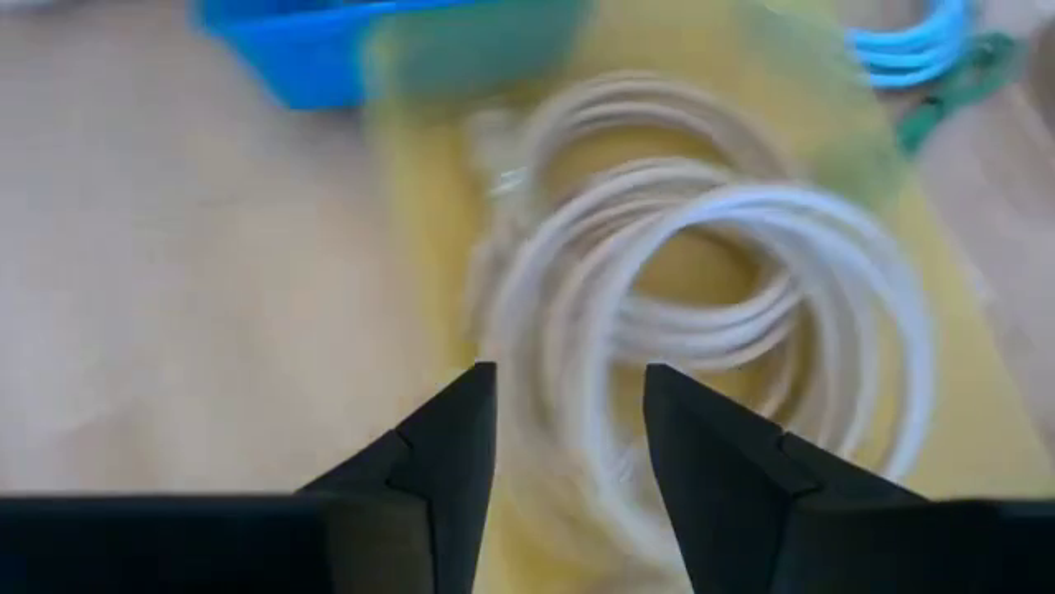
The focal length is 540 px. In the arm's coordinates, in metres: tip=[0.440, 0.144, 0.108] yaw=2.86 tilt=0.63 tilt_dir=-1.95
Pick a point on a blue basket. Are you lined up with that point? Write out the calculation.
Blue basket: pixel (294, 38)
Going straight down, the gripper lands at: (541, 412)
Error right in the image ≈ -0.092 m
Error up in the image ≈ 0.131 m
Image right, in the arm's axes = (cos(yaw), sin(yaw)) = (cos(2.86), sin(2.86)) = (-0.961, 0.278)
Image up, in the arm's axes = (-sin(yaw), cos(yaw)) = (-0.278, -0.961)
Move = error right · image right + error up · image up = -0.092 · (-0.961, 0.278) + 0.131 · (-0.278, -0.961) = (0.052, -0.151) m
New position = tip + move = (0.440, 0.144) + (0.052, -0.151) = (0.492, -0.007) m
Length of the move = √(0.052² + (-0.151)²) = 0.160 m
Lined up (within 0.02 m)? 0.160 ≥ 0.02, so no
